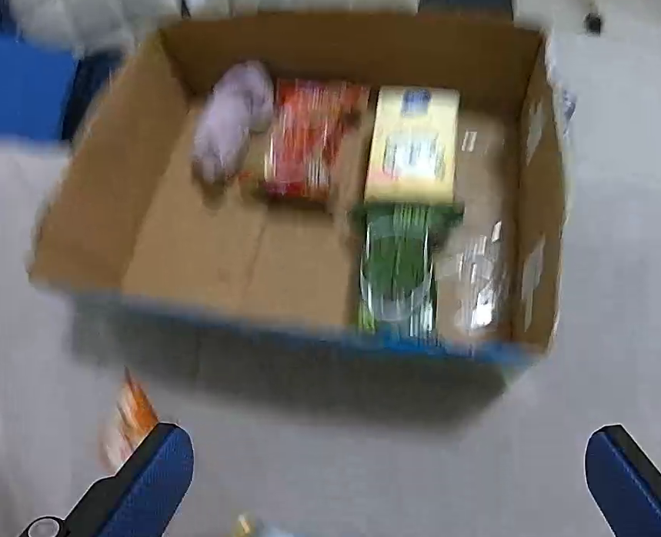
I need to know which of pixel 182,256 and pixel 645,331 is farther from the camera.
pixel 182,256
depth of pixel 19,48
roughly 681 mm
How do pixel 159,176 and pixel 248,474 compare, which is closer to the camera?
pixel 248,474
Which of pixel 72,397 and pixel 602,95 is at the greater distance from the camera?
pixel 602,95
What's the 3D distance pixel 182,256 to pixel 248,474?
roughly 174 mm
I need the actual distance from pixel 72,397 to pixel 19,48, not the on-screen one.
roughly 723 mm
